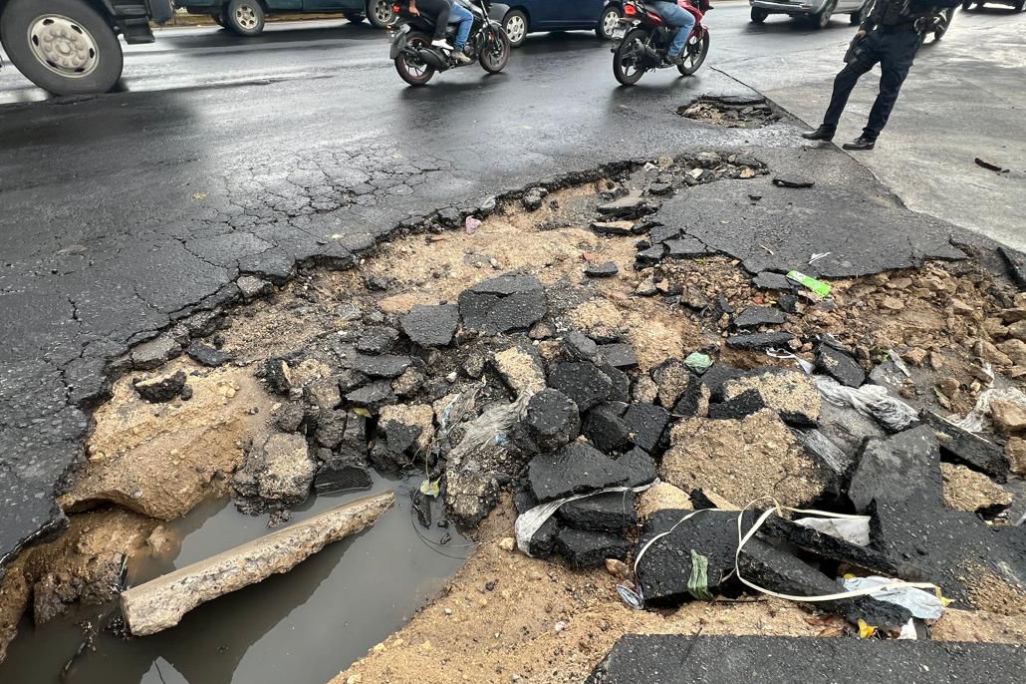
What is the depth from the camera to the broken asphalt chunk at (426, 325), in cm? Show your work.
Edge pixels: (400, 325), (458, 325)
True span across the line of sight ≈ 30.8 cm
Span in pixels = 458 - 400 = 58 px
Focal length ≈ 590 px
Depth = focal length * true span / span in pixels = 590 * 30.8 / 58 = 313.3 cm
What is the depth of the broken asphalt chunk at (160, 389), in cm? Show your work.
Edge pixels: (134, 391), (186, 379)
True span across the line of sight ≈ 23.7 cm
Span in pixels = sqrt((186 - 134)^2 + (391 - 379)^2) = 53 px
Depth = focal length * true span / span in pixels = 590 * 23.7 / 53 = 263.8 cm
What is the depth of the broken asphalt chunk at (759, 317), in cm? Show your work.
Edge pixels: (733, 321), (784, 313)
True span across the line of sight ≈ 27.9 cm
Span in pixels = sqrt((784 - 733)^2 + (321 - 313)^2) = 52 px
Depth = focal length * true span / span in pixels = 590 * 27.9 / 52 = 316.6 cm
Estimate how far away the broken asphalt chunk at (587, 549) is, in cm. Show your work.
Edge pixels: (554, 541), (629, 550)
True span across the line of sight ≈ 27.2 cm
Span in pixels = sqrt((629 - 554)^2 + (550 - 541)^2) = 76 px
Depth = focal length * true span / span in pixels = 590 * 27.2 / 76 = 211.2 cm
